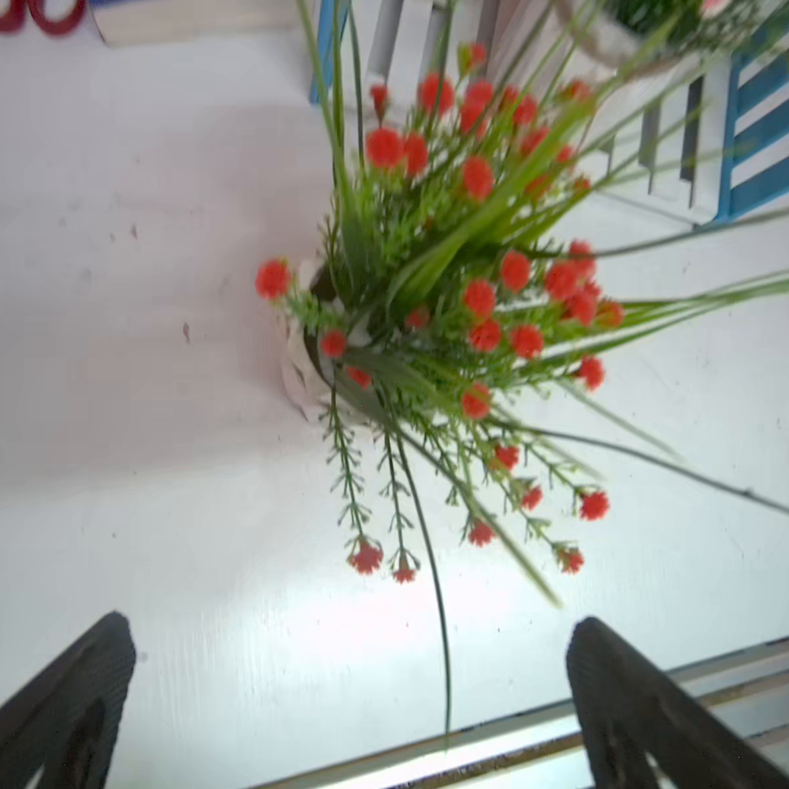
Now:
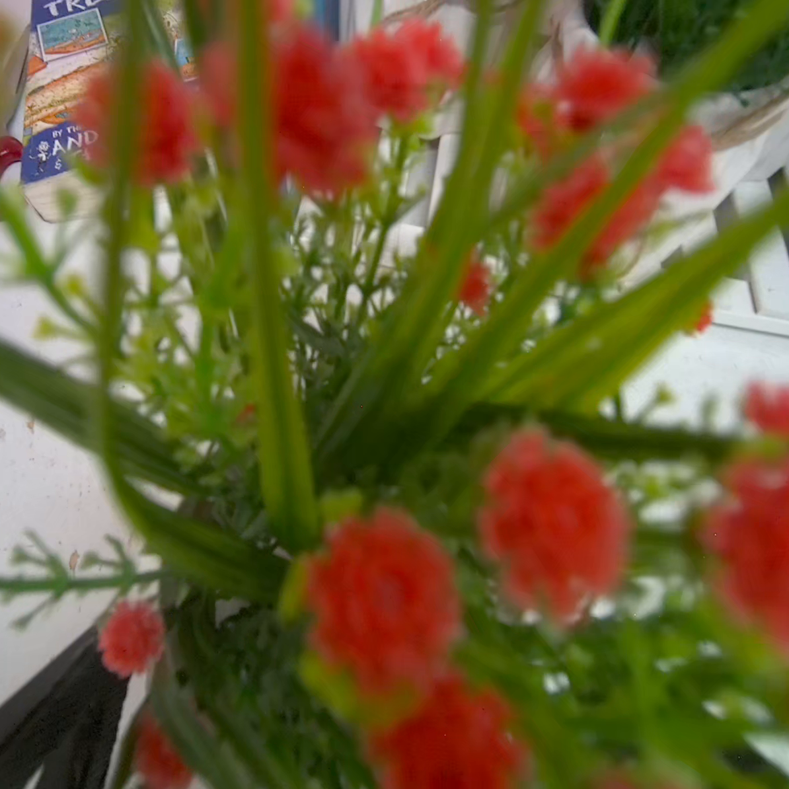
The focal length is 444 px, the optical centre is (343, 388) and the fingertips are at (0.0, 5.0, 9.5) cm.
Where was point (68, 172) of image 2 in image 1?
[130, 2]
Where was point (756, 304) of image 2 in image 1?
[651, 187]
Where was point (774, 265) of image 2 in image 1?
[671, 159]
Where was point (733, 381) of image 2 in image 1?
[623, 241]
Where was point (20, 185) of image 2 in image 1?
[83, 4]
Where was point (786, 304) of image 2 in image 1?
[668, 189]
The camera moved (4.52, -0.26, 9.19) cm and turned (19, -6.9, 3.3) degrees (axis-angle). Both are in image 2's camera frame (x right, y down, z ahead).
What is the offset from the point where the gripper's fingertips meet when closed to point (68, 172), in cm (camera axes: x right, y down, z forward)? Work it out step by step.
Match in image 1: (130, 2)
Lens distortion: small
Corrected for the turn = (130, 2) rotated by (-19, 6.9, -3.3) degrees = (211, 227)
Parallax in x = 211 - 68 = 143 px
Pixels from centre = 211 - 343 = -132 px
Depth = (focal length × move right - pixels from centre × move ahead) / parallax = (444 × 4.52 - (-132) × 9.19) / 143 = (2006.88 - (-1213.08)) / 143 = 3219.96 / 143 = 22.5 cm
Right of the camera ≈ -14.0 cm
Down from the camera ≈ -10.3 cm
Offset = (right, down, depth) - fingertips = (-14.0, -10.3, 22.5) - (0.0, 5.0, 9.5) = (-14.0, -15.3, 13.0) cm
Would closing now pinch that exact spot? no
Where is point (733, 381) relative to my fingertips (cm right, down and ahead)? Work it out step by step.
Match in image 1: (623, 241)
Lens distortion: small
Corrected for the turn = (623, 241) rotated by (-19, 6.9, -3.3) degrees = (679, 370)
Parallax in x = 679 - 733 = -54 px
Pixels from centre = 679 - 343 = 336 px
Depth = (focal length × move right - pixels from centre × move ahead) / parallax = (444 × 4.52 - 336 × 9.19) / (-54) = (2006.88 - 3087.84) / (-54) = -1080.96 / (-54) = 20.0 cm
Right of the camera = (x - centre x) × depth / focal length = (733 - 343) × 20.0 / 444 = 17.6 cm
Down from the camera = (y - centre y) × depth / focal length = (381 - 388) × 20.0 / 444 = -0.3 cm
Offset = (right, down, depth) - fingertips = (17.6, -0.3, 20.0) - (0.0, 5.0, 9.5) = (17.6, -5.3, 10.5) cm
Would closing now pinch that exact spot? no
